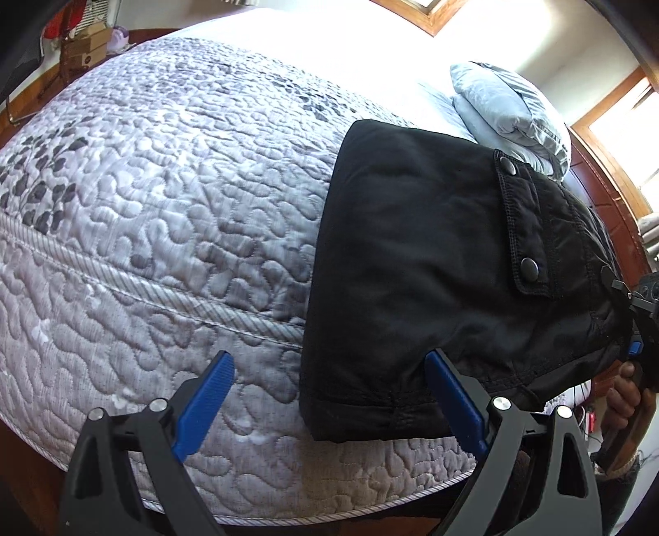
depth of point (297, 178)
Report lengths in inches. 10.2in
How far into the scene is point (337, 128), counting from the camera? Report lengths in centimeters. 36.8cm
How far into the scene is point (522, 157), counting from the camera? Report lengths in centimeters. 77.7cm
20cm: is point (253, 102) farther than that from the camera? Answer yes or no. yes
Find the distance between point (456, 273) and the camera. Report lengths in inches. 5.6in
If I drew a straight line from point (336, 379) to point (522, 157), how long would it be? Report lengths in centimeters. 123.0cm
